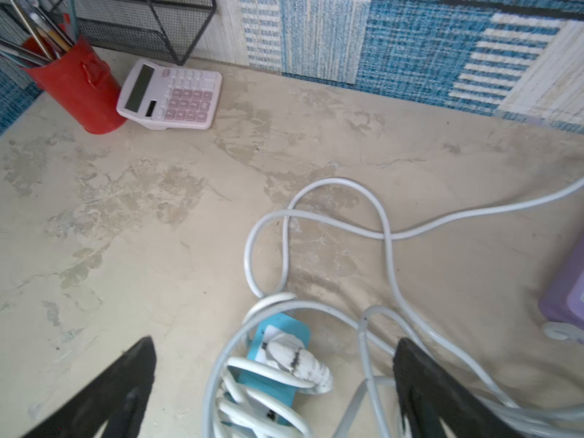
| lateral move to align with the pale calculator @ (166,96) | 0.185 m to the left. |
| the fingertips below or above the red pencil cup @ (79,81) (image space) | Below. |
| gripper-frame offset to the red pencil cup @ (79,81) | 0.286 m to the left / 0.093 m up / 0.332 m forward. |
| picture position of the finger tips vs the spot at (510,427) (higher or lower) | Higher. |
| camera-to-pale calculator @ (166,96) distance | 0.410 m. |
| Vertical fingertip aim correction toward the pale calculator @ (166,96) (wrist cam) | Up. |
